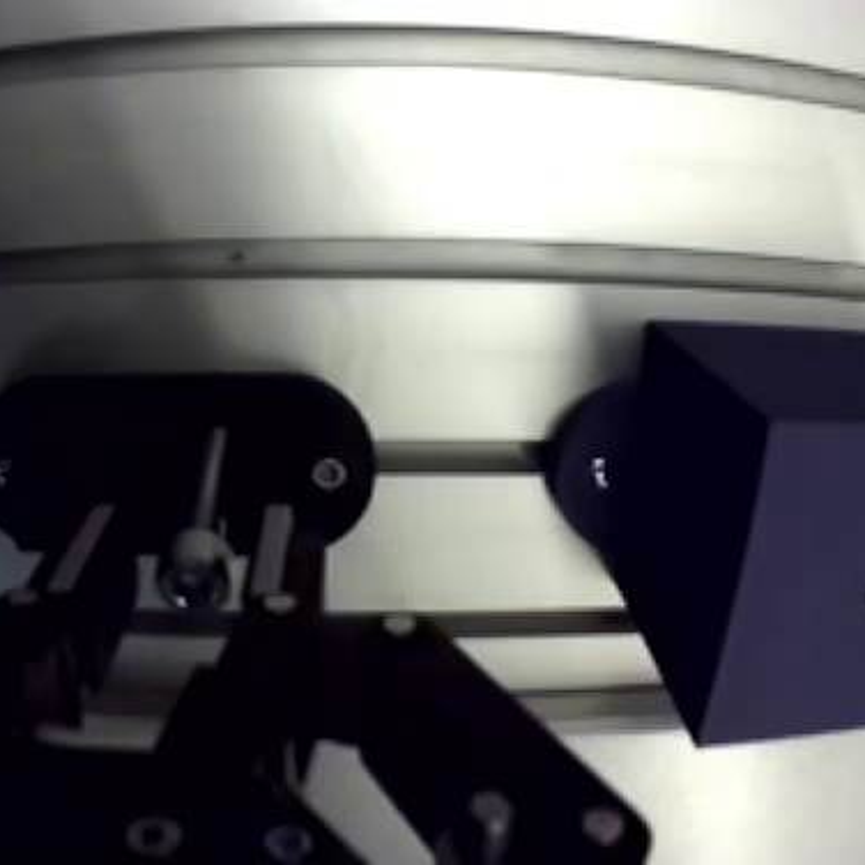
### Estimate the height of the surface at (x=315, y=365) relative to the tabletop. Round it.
0cm.

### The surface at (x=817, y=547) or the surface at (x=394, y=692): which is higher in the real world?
The surface at (x=394, y=692).

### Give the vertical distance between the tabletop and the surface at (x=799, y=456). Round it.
7cm.

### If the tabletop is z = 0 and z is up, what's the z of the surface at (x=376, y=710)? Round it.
10cm.

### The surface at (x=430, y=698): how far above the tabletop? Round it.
11cm.

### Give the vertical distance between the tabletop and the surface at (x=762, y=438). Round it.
7cm.

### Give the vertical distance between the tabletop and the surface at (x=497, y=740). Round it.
12cm.

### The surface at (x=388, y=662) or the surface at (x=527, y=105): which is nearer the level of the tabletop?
The surface at (x=527, y=105).

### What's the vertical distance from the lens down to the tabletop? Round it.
20cm.

